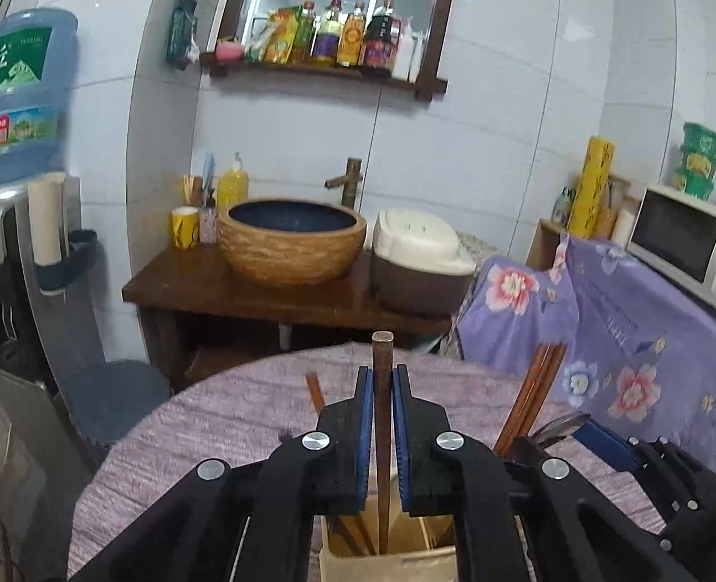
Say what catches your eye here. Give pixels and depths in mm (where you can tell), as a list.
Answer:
- cream plastic utensil caddy [391,573]: 184 mm
- single dark brown wooden chopstick [382,449]

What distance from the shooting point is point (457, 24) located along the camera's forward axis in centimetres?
84.0

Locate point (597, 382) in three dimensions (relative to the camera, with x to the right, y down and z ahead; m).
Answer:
(0.667, 0.262, 0.758)

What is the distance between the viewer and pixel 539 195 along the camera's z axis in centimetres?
113.3

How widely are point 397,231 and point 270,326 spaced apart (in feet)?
1.932

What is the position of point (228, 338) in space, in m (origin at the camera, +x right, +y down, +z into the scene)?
(-0.401, 0.147, 0.995)

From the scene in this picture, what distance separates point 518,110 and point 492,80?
0.477 ft

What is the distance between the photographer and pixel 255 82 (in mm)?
896

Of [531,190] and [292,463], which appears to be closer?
[292,463]

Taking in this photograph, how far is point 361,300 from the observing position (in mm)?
790

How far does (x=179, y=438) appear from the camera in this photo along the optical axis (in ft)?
1.204

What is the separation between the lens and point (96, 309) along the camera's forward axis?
749 millimetres

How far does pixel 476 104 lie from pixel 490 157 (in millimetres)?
198

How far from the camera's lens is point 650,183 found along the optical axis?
2.334 feet

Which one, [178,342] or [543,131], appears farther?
[543,131]

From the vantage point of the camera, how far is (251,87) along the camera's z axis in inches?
35.48

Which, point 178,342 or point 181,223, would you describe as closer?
point 178,342

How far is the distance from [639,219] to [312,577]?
116.9 centimetres
